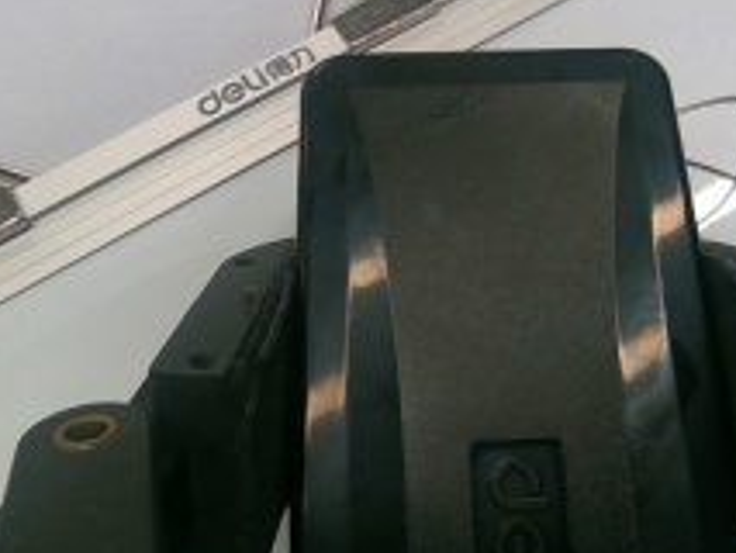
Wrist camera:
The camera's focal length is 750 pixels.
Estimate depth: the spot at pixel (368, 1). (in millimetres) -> Roughly 135 millimetres from the viewpoint.
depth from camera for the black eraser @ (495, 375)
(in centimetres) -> I'd estimate 7.5 centimetres.
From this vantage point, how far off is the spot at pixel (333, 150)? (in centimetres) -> Somewhere near 8.6 centimetres.
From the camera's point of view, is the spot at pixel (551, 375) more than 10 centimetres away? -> no
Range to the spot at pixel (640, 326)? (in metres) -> Maybe 0.076 metres.
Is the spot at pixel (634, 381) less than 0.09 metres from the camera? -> yes
